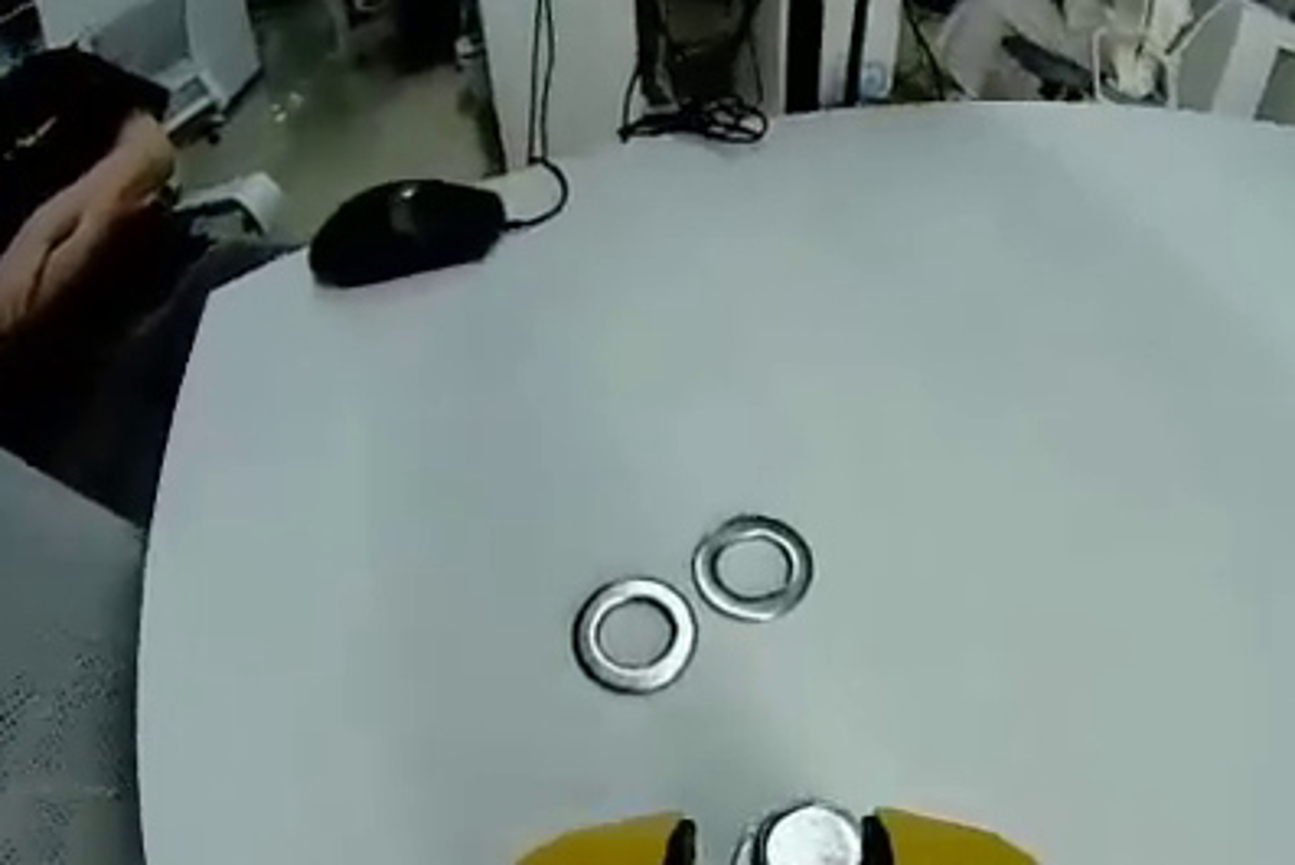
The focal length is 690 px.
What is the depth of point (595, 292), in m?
0.283
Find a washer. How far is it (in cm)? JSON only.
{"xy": [634, 592], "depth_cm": 19.8}
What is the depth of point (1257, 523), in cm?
21.4
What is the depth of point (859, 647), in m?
0.189
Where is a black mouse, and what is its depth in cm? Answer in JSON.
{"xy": [402, 226], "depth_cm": 28.3}
